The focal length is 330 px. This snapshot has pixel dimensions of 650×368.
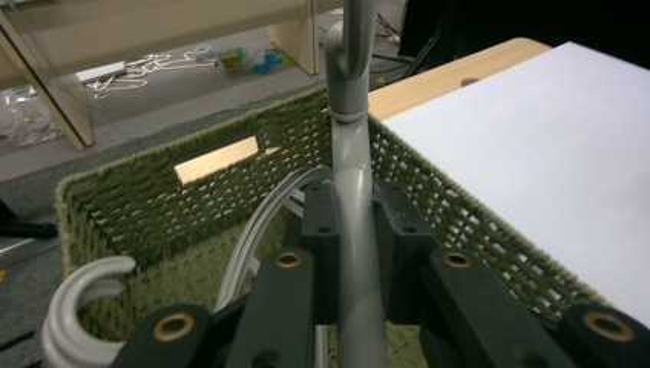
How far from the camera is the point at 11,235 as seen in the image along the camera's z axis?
0.981 metres

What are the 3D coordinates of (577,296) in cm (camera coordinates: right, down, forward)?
(14.4, 6.4, 18.8)

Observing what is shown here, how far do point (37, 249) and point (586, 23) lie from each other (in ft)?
6.115

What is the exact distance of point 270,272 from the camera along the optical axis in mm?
69

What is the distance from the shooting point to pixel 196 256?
13.18 inches

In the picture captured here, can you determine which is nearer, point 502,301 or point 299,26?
point 502,301

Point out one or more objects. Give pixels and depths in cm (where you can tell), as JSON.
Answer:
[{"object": "green woven basket", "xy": [155, 190], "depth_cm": 29.6}, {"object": "grey hanger", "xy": [353, 154]}]

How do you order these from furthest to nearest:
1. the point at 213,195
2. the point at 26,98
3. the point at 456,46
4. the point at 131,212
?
1. the point at 26,98
2. the point at 456,46
3. the point at 213,195
4. the point at 131,212

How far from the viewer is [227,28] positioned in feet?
4.910

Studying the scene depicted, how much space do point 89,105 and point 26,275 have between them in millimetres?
1064

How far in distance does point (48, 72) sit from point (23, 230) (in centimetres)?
66.1

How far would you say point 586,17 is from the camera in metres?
1.029

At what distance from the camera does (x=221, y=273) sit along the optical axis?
32.2cm

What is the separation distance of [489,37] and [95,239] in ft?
4.957

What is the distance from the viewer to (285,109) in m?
0.324

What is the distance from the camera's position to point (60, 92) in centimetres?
137.4

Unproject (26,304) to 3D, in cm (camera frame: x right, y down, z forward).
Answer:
(-84.0, 33.9, 93.0)

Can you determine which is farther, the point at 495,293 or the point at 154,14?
the point at 154,14
